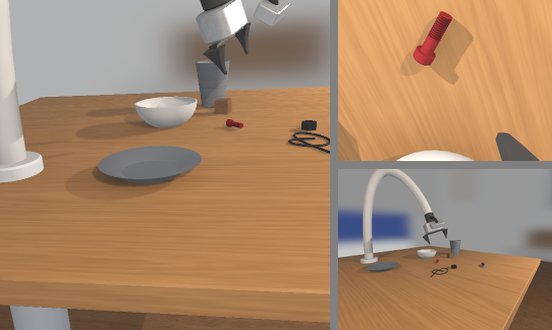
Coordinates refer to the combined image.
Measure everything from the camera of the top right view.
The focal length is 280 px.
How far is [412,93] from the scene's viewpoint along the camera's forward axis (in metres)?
0.234

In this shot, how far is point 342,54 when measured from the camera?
22.4cm

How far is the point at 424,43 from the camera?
0.201 metres

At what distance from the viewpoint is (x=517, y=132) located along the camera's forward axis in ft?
0.789

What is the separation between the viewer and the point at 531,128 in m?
0.237
